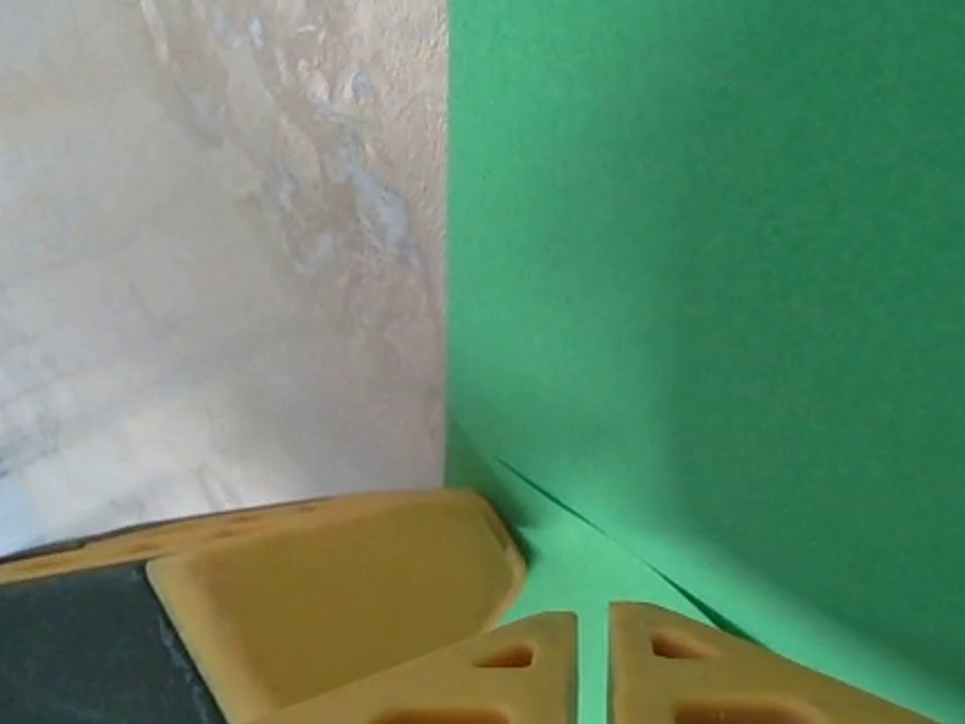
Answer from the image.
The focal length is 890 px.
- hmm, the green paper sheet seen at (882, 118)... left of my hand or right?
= right
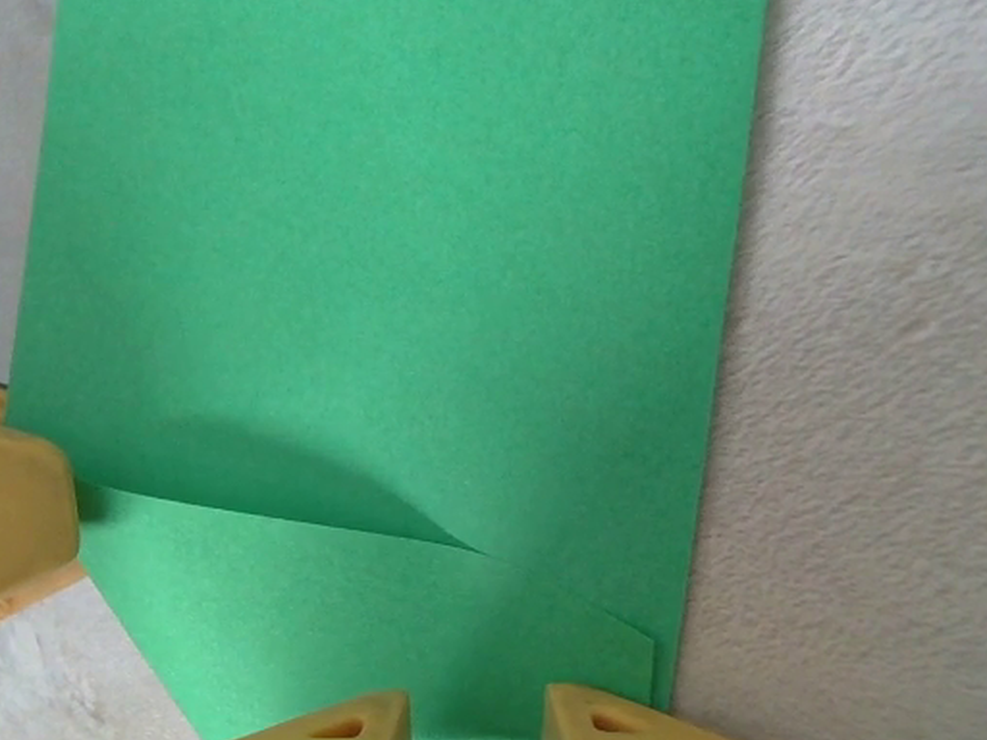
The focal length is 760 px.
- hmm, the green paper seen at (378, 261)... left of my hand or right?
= left
